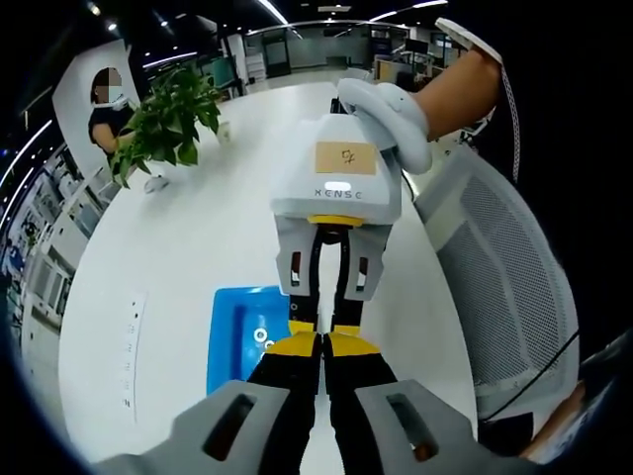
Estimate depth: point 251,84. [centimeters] 472.9 centimeters
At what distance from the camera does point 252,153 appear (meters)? 0.592 meters
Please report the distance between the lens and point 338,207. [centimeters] 8.4 centimeters
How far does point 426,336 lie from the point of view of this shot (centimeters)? 24.4 centimeters
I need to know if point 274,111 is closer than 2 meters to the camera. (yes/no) Yes
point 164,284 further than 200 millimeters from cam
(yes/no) Yes
